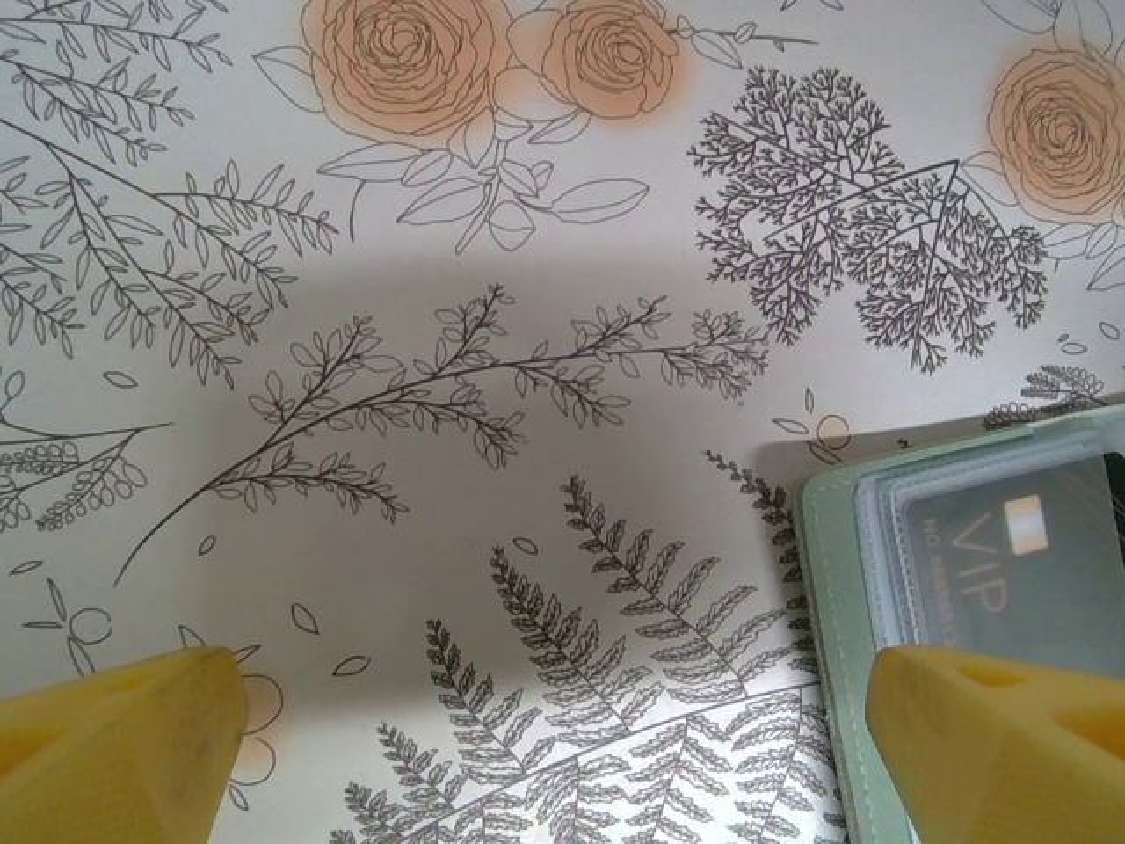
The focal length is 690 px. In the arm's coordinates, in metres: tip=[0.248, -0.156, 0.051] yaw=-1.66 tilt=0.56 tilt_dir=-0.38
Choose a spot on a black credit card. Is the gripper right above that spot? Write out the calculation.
Black credit card: at (1016, 558)
Going straight down, the gripper lands at: (544, 618)
Offset right in the image ≈ 0.095 m
Offset up in the image ≈ 0.009 m
Image right, in the arm's axes = (cos(yaw), sin(yaw)) = (cos(-1.66), sin(-1.66)) = (-0.089, -0.996)
Image up, in the arm's axes = (-sin(yaw), cos(yaw)) = (0.996, -0.089)
Move = offset right * image right + offset up * image up = 0.095 * (-0.089, -0.996) + 0.009 * (0.996, -0.089) = (0.001, -0.095) m
New position = tip + move = (0.248, -0.156) + (0.001, -0.095) = (0.249, -0.251) m
Distance to move = sqrt(0.001^2 + (-0.095)^2) = 0.095 m
Lined up (within 0.02 m)? 0.095 >= 0.02, so no
